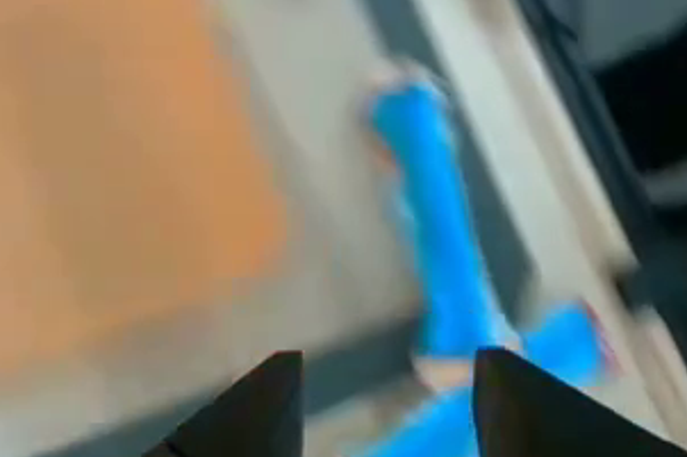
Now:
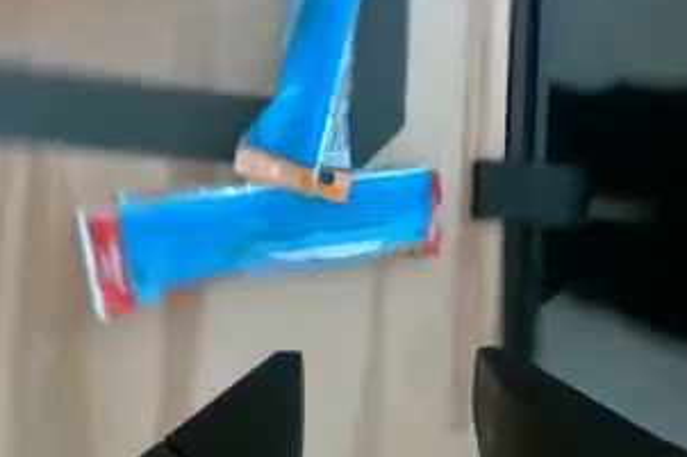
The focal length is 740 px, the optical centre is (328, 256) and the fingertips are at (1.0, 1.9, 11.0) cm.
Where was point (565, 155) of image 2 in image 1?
[679, 228]
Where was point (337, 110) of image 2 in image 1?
[487, 297]
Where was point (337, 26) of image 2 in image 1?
[454, 231]
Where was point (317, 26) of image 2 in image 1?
[438, 238]
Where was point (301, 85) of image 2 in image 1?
[447, 292]
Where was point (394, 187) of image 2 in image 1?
[558, 330]
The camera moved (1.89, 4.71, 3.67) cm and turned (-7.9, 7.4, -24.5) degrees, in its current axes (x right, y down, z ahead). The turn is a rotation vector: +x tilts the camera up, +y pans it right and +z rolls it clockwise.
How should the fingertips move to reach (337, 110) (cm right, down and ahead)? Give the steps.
In image 1: (487, 297)
Lens distortion: small
Corrected for the turn = (487, 297) rotated by (7.9, -7.4, 24.5) degrees = (382, 239)
Disparity in y = 239 - 110 = 129 px
Pixels from centre = 239 - 256 = -17 px
Depth = (focal length * move down - pixels from centre * move ahead) / disparity = (740 * 4.71 - (-17) * 3.67) / 129 = (3485.4 - (-62.39)) / 129 = 3547.79 / 129 = 27.5 cm
Right of the camera = (x - centre x) * depth / focal length = (337 - 328) * 27.5 / 740 = 0.3 cm
Down from the camera = (y - centre y) * depth / focal length = (110 - 256) * 27.5 / 740 = -5.4 cm
Offset = (right, down, depth) - fingertips = (0.3, -5.4, 27.5) - (1.0, 1.9, 11.0) = (-0.7, -7.3, 16.5) cm
Is that point where the fingertips would close? no
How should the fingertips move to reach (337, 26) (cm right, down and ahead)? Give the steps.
In image 1: (454, 231)
Lens distortion: small
Corrected for the turn = (454, 231) rotated by (7.9, -7.4, 24.5) degrees = (381, 166)
Disparity in y = 166 - 26 = 140 px
Pixels from centre = 166 - 256 = -90 px
Depth = (focal length * move down - pixels from centre * move ahead) / disparity = (740 * 4.71 - (-90) * 3.67) / 140 = (3485.4 - (-330.3)) / 140 = 3815.7 / 140 = 27.3 cm
Right of the camera = (x - centre x) * depth / focal length = (337 - 328) * 27.3 / 740 = 0.3 cm
Down from the camera = (y - centre y) * depth / focal length = (26 - 256) * 27.3 / 740 = -8.5 cm
Offset = (right, down, depth) - fingertips = (0.3, -8.5, 27.3) - (1.0, 1.9, 11.0) = (-0.7, -10.4, 16.3) cm
Is that point where the fingertips would close? no
